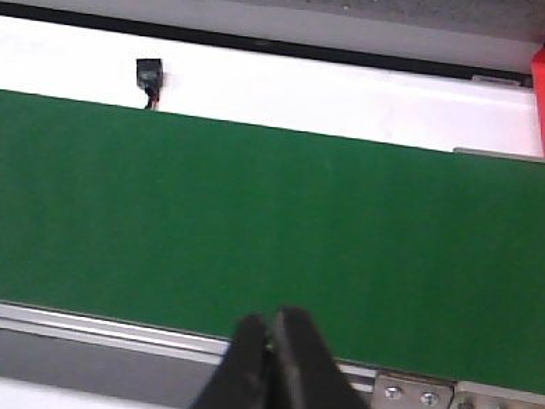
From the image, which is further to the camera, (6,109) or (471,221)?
(6,109)

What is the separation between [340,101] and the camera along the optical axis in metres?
0.540

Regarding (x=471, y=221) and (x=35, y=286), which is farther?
(x=471, y=221)

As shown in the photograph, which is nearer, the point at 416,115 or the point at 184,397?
the point at 184,397

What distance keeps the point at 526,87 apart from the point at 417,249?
0.273 metres

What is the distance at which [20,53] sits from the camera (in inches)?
22.50

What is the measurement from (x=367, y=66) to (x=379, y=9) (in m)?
0.060

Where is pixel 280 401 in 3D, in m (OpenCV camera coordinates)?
(0.001, 0.025, 0.089)

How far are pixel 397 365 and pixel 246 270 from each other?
8.4 centimetres

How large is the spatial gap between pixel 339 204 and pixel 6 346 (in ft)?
0.602

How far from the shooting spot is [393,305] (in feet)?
1.067

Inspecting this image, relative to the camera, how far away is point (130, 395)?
362 millimetres

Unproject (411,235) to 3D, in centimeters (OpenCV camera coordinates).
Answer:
(7.2, 1.6, 35.5)

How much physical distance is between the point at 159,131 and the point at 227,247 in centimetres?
9.6

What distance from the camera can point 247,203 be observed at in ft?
1.204

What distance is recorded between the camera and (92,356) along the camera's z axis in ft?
1.100

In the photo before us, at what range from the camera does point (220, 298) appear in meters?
0.325

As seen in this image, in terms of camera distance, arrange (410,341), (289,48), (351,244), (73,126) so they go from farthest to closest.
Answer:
(289,48) → (73,126) → (351,244) → (410,341)

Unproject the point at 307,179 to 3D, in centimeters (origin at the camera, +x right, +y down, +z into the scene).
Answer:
(1.9, -1.4, 38.1)

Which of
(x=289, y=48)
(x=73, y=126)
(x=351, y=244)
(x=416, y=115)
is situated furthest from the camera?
(x=289, y=48)

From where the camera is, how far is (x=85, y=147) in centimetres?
39.3

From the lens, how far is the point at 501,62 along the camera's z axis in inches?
21.70

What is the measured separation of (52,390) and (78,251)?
0.081 metres
